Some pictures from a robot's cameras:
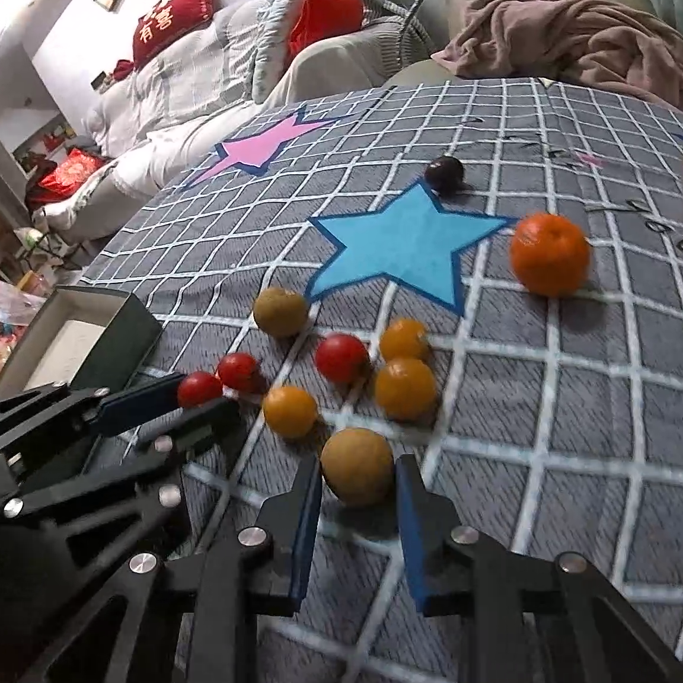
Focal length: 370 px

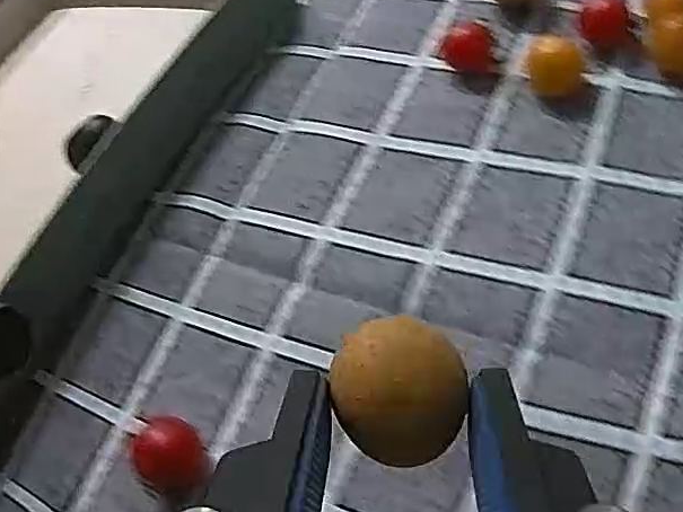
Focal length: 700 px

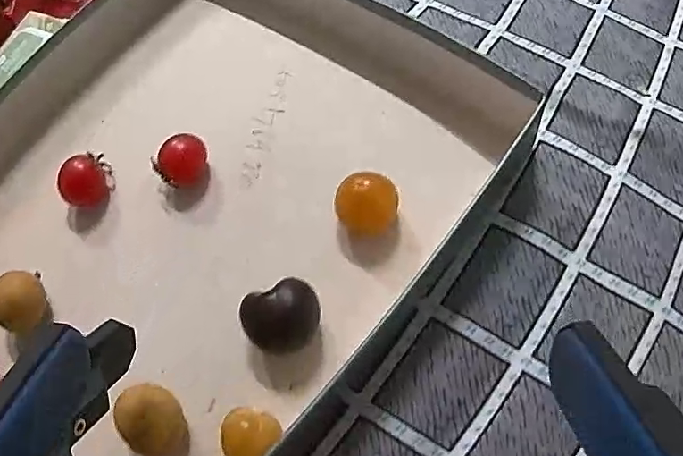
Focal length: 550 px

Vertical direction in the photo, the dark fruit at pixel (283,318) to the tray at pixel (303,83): up.
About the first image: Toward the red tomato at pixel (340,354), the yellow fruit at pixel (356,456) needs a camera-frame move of 1 cm left, 3 cm up and 3 cm forward.
